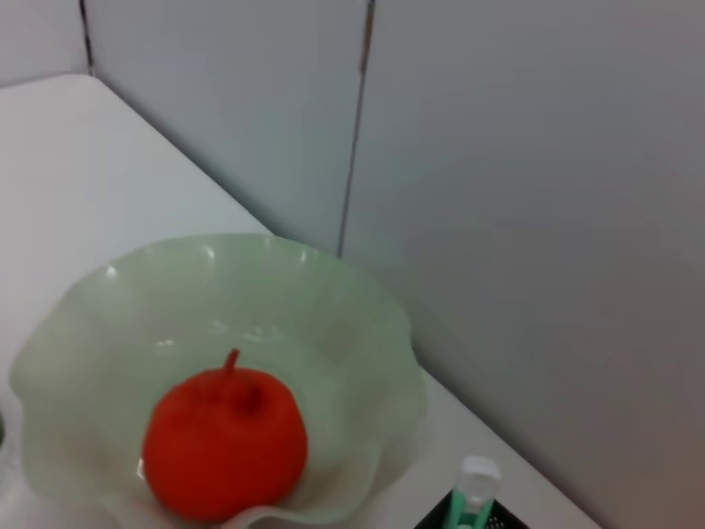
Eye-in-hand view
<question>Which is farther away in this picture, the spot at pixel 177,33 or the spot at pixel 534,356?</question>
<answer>the spot at pixel 177,33</answer>
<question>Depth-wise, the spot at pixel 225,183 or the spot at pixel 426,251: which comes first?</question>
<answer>the spot at pixel 426,251</answer>
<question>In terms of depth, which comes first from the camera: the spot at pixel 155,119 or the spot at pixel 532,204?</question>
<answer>the spot at pixel 532,204</answer>
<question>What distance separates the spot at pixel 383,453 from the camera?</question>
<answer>0.397 metres</answer>
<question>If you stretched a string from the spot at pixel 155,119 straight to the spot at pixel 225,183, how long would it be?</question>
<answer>0.118 metres</answer>
